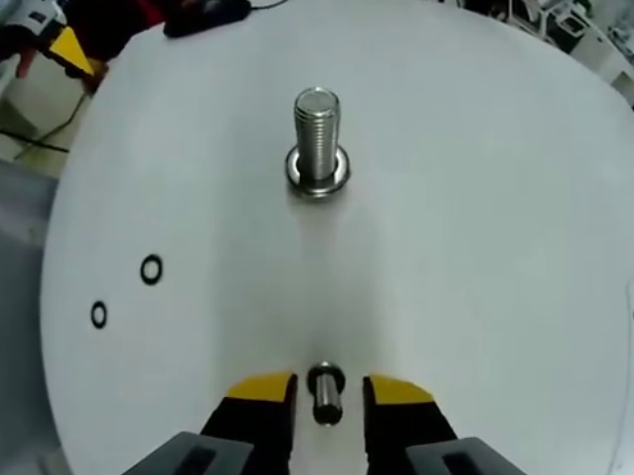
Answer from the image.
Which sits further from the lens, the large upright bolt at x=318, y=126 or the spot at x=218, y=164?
the spot at x=218, y=164
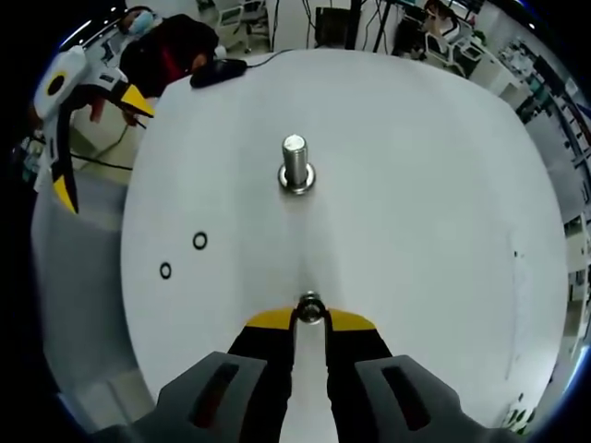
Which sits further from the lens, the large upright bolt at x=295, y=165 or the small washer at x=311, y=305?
the large upright bolt
